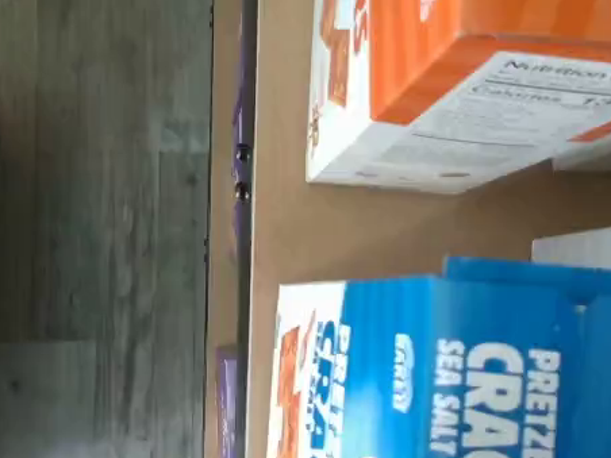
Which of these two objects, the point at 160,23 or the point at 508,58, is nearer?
the point at 508,58

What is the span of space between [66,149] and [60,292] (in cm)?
18.5

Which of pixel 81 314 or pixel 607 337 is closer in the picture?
pixel 607 337

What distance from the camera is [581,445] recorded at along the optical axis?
15.2cm

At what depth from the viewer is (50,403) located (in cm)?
103.2

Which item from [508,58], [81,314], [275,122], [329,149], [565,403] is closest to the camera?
[565,403]

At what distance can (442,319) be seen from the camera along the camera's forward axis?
154 mm

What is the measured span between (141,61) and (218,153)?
18.0 centimetres

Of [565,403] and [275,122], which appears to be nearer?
[565,403]

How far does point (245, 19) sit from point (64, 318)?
71.6cm

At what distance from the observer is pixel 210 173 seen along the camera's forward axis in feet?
3.46

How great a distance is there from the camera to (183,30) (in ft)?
3.63

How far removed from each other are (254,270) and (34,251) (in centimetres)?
75.7

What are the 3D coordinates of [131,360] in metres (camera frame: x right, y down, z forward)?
(-0.222, 0.168, 1.052)

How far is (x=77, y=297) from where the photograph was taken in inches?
41.35

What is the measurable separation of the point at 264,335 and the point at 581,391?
220 millimetres

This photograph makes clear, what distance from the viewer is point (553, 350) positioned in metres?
0.15

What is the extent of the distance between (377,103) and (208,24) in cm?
92.3

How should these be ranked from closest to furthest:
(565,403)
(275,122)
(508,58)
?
(565,403)
(508,58)
(275,122)

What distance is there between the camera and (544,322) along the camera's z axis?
15.4 cm

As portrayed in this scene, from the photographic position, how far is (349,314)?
0.22 m

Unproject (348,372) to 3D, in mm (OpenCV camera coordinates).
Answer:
(11, 38, 216)

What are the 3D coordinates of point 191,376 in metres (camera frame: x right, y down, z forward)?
(-0.148, 0.191, 1.059)
